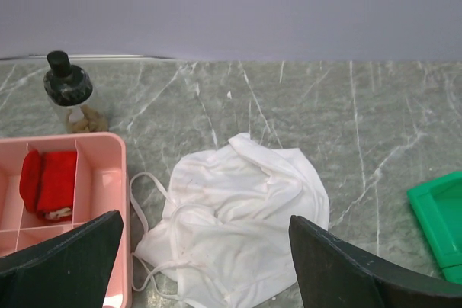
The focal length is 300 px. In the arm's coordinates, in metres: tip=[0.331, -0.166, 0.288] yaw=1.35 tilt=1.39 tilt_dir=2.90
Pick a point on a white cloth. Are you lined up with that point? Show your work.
White cloth: at (219, 242)
Spot straight below the gripper: (188, 299)
Error right in the image ≈ 0.036 m
Error up in the image ≈ 0.069 m
Image right, in the arm's axes = (cos(yaw), sin(yaw)) = (cos(1.35), sin(1.35)) = (0.219, 0.976)
Image up, in the arm's axes = (-sin(yaw), cos(yaw)) = (-0.976, 0.219)
Move = error right × image right + error up × image up = 0.036 × (0.219, 0.976) + 0.069 × (-0.976, 0.219) = (-0.059, 0.050) m
Goal = tip + move = (0.331, -0.166) + (-0.059, 0.050) = (0.272, -0.116) m
Distance to move = √((-0.059)² + 0.050²) = 0.077 m
Lined up (within 0.02 m)? 0.077 ≥ 0.02, so no
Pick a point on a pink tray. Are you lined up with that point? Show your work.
Pink tray: at (93, 194)
Spot straight below the gripper: (188, 299)
Error right in the image ≈ -0.146 m
Error up in the image ≈ 0.140 m
Image right, in the arm's axes = (cos(yaw), sin(yaw)) = (cos(1.35), sin(1.35)) = (0.219, 0.976)
Image up, in the arm's axes = (-sin(yaw), cos(yaw)) = (-0.976, 0.219)
Move = error right × image right + error up × image up = -0.146 × (0.219, 0.976) + 0.140 × (-0.976, 0.219) = (-0.169, -0.112) m
Goal = tip + move = (0.331, -0.166) + (-0.169, -0.112) = (0.162, -0.278) m
Distance to move = √((-0.169)² + (-0.112)²) = 0.203 m
Lined up (within 0.02 m)? 0.203 ≥ 0.02, so no
